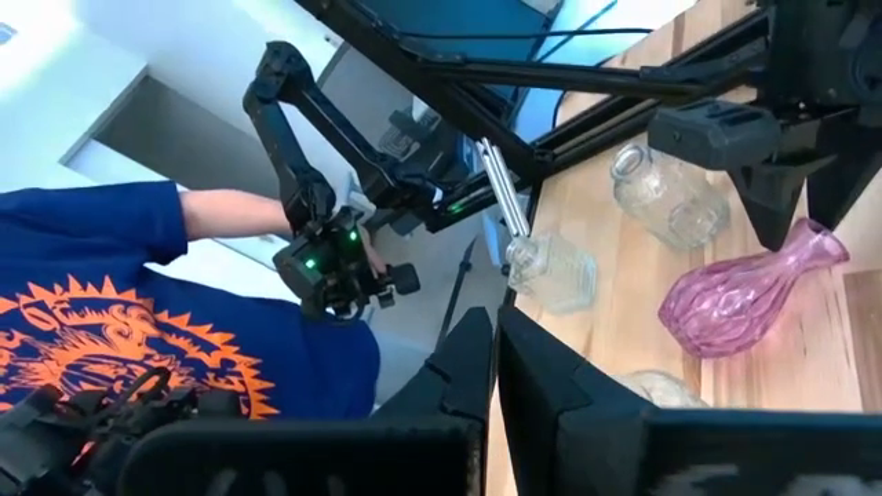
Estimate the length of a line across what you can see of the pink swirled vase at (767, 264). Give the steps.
Physical size: about 11.4 cm
Edge pixels: (680, 344), (815, 222)
Size in pixels = sqrt((815 - 680)^2 + (344 - 222)^2) = 182 px
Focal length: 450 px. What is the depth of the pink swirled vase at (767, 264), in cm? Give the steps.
Depth = focal length * physical size / size in pixels = 450 * 11.4 / 182 = 28.2 cm
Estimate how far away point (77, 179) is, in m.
2.660
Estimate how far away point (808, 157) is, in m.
0.223
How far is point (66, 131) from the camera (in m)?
2.705
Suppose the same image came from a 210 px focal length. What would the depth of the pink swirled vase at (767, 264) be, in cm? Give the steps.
Depth = focal length * physical size / size in pixels = 210 * 11.4 / 182 = 13.2 cm
